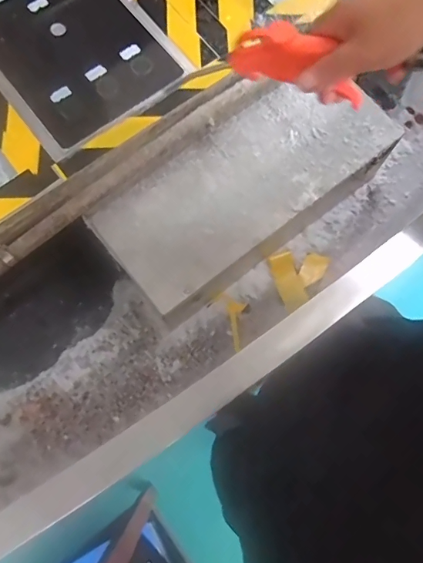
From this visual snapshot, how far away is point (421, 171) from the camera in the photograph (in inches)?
31.34

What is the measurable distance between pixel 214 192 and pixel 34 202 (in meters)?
0.25

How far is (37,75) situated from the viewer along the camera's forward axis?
1.987 ft

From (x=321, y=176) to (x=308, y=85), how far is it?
0.964ft

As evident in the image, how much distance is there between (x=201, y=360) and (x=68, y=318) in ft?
0.79

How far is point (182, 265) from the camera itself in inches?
23.94

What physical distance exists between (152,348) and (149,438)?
13.61 inches

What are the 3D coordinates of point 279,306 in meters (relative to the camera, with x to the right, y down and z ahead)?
(0.114, 0.041, 0.730)

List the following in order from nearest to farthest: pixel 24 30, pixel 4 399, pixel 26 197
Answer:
1. pixel 26 197
2. pixel 24 30
3. pixel 4 399

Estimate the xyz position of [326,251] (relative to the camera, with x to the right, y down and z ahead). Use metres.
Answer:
(0.201, -0.053, 0.755)

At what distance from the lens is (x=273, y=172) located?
2.108ft

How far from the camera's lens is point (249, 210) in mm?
628

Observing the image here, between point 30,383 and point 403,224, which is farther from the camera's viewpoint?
point 403,224

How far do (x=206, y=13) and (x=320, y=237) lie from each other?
0.40m

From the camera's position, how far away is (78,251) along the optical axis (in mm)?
745

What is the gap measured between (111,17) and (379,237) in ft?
1.86

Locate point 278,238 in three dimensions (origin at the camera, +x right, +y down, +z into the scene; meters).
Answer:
(0.116, -0.075, 0.746)

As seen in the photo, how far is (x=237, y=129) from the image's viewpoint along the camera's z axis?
0.66 m

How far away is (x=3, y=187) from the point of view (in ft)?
1.86

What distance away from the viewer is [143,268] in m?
0.60

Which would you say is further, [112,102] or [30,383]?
[30,383]

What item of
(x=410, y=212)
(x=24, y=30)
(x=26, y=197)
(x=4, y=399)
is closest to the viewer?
(x=26, y=197)

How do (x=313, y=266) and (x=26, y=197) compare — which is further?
(x=313, y=266)
